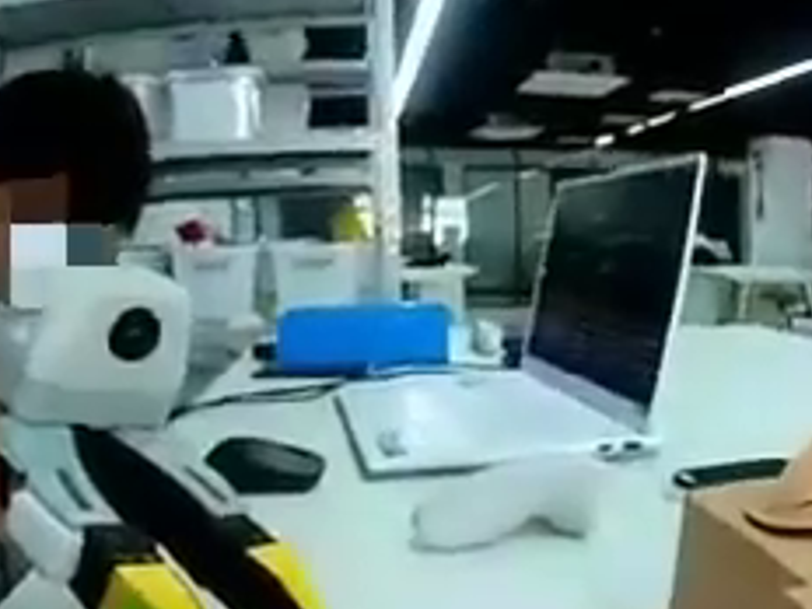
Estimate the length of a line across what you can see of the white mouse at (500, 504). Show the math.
Real size ≈ 11.5 cm
Edge pixels: (414, 515), (595, 492)
Size in the image = √((595 - 414)² + (515 - 492)²) = 182 px
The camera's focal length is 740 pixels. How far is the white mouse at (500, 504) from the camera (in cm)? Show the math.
Depth = focal length × real size / size in the image = 740 × 11.5 / 182 = 46.8 cm
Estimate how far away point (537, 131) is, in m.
5.282
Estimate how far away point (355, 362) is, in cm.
111.4
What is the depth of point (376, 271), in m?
2.214
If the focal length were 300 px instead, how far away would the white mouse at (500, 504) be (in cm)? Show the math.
Depth = focal length × real size / size in the image = 300 × 11.5 / 182 = 19.0 cm
